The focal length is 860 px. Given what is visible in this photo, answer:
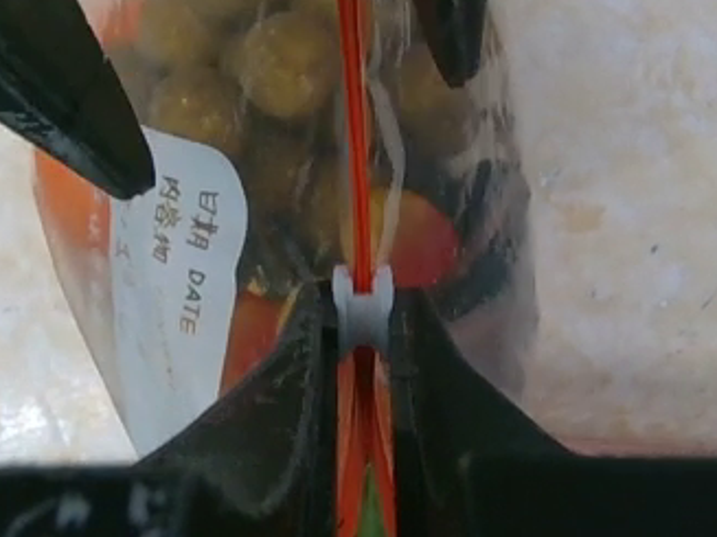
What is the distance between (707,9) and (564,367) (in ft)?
0.57

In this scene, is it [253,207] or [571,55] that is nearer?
[253,207]

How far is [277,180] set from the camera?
0.526 ft

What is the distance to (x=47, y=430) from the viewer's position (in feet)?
1.24

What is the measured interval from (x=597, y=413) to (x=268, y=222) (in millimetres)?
284

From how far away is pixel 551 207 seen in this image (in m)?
0.38

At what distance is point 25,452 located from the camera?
380 millimetres

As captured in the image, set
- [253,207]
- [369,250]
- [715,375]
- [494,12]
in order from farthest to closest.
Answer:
[715,375]
[494,12]
[253,207]
[369,250]

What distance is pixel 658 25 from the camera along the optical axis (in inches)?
14.30

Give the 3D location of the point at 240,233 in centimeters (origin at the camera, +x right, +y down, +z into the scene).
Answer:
(-2.2, -0.7, 16.3)

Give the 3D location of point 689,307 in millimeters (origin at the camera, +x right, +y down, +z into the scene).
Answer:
(154, 18, 395)

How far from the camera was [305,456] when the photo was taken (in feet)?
0.27

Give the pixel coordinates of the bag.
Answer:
(472, 167)

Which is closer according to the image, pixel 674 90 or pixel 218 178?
pixel 218 178

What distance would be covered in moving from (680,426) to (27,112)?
0.37 meters

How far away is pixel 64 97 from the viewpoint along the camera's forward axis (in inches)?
4.14

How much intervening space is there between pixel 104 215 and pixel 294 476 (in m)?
0.12

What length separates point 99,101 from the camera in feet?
0.39
